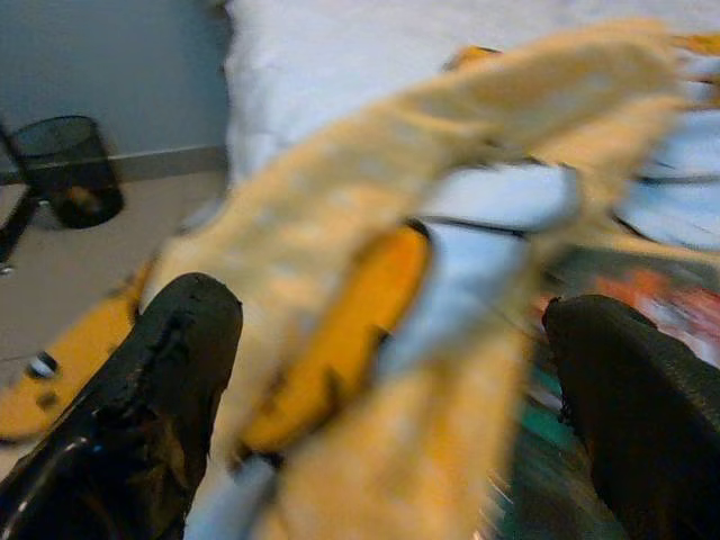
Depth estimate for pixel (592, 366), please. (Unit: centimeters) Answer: 8.5 cm
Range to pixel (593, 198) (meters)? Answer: 0.269 m
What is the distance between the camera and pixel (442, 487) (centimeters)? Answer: 18.2 cm
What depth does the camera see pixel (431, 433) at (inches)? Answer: 7.7 in
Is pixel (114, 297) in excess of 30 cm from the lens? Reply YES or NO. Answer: NO
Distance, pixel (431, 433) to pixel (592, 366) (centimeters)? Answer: 12.3 cm
